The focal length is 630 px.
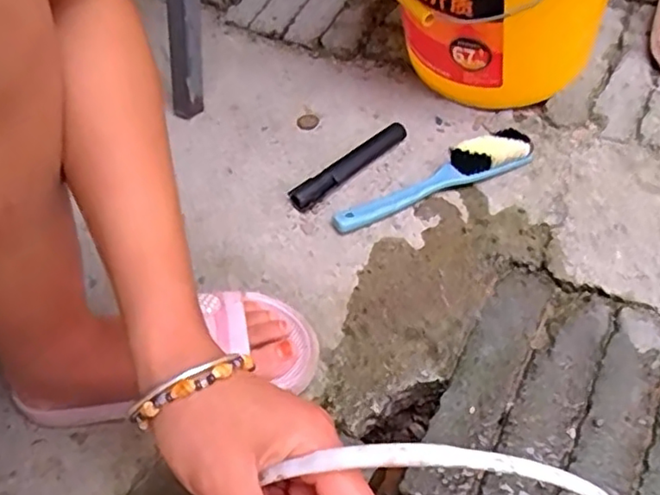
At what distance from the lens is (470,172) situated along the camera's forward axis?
64.5 centimetres

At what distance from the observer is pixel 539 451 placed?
47.6cm

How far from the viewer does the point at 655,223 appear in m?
0.594

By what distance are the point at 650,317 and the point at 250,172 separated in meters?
0.424

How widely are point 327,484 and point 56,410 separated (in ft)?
1.017

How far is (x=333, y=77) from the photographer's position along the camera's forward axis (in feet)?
2.603

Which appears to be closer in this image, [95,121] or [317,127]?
[95,121]

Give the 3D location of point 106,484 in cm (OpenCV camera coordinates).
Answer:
(-16.8, 17.9, 48.5)

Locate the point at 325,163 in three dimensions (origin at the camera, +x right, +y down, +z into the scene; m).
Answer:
(-0.004, -0.093, 0.691)

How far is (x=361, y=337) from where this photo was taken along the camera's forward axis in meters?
0.543

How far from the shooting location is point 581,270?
0.570 m

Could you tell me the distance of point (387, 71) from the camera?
796 mm

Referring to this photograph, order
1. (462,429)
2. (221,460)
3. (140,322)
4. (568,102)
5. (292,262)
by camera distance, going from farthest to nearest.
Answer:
(568,102) > (292,262) > (462,429) > (140,322) > (221,460)

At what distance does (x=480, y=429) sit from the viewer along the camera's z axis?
0.491m

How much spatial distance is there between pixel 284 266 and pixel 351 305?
0.080 metres

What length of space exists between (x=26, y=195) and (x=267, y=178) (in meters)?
0.373

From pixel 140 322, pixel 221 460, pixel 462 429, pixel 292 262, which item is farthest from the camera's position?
pixel 292 262

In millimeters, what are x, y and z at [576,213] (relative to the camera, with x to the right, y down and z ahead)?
(248, -34, 613)

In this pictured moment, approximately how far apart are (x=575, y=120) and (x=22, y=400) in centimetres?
61.4

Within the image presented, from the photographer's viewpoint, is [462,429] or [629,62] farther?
[629,62]

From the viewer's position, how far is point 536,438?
0.483 meters

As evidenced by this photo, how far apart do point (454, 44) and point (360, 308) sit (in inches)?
12.18

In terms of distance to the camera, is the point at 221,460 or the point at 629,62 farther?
the point at 629,62
